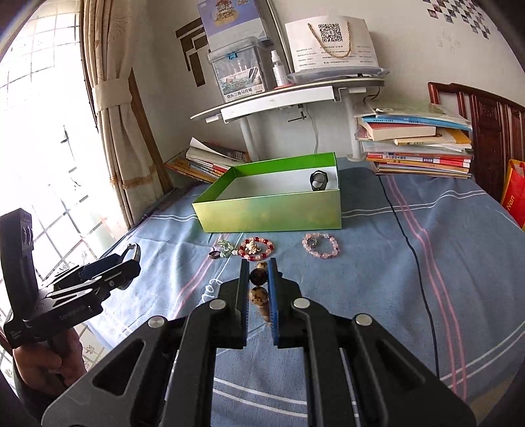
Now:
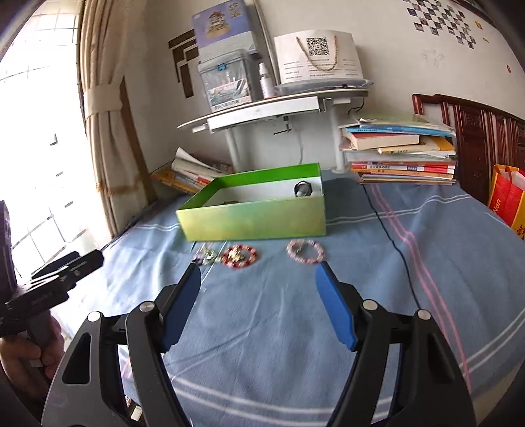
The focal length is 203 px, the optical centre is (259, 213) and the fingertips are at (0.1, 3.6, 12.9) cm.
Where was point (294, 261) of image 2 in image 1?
[310, 255]
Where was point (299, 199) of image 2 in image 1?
[315, 192]
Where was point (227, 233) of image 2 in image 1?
[243, 224]
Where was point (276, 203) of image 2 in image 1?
[291, 196]
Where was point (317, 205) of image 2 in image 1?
[333, 198]
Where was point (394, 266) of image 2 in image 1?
[406, 265]
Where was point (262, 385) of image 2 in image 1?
[275, 377]
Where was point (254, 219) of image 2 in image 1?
[270, 211]
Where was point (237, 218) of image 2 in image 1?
[253, 211]
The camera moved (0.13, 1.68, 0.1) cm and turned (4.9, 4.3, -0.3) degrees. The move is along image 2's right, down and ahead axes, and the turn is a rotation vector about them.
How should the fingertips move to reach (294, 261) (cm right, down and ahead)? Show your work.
Same point in image 1: (310, 255)
Lens distortion: small
Corrected for the turn = (310, 255) rotated by (-4.9, -4.3, 0.3) degrees = (295, 273)
Parallax in y = 273 - 261 = 12 px
Pixels from centre = 273 - 213 = 60 px
Depth = (focal length * move down - pixels from centre * move ahead) / parallax = (203 * 1.68 - 60 * 0.1) / 12 = (341.04 - 6) / 12 = 335.04 / 12 = 27.9 cm
Right of the camera ~ 5.0 cm
Down from the camera ~ 6.8 cm
From the fingertips = (right, down, depth) - fingertips = (5.0, 6.8, 27.9) - (0.1, 3.6, 12.9) = (4.9, 3.2, 15.0) cm
Between the fingers? no
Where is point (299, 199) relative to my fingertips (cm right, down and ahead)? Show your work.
Same point in image 1: (315, 192)
Lens distortion: small
Corrected for the turn = (315, 192) rotated by (-4.9, -4.3, 0.3) degrees = (299, 210)
Parallax in y = 210 - 199 = 11 px
Pixels from centre = 210 - 213 = -3 px
Depth = (focal length * move down - pixels from centre * move ahead) / parallax = (203 * 1.68 - (-3) * 0.1) / 11 = (341.04 - (-0.3)) / 11 = 341.34 / 11 = 31.0 cm
Right of the camera = (x - centre x) * depth / focal length = (299 - 259) * 31.0 / 203 = 6.1 cm
Down from the camera = (y - centre y) * depth / focal length = (199 - 213) * 31.0 / 203 = -2.1 cm
From the fingertips = (right, down, depth) - fingertips = (6.1, -2.1, 31.0) - (0.1, 3.6, 12.9) = (6.0, -5.7, 18.1) cm
Between the fingers? no
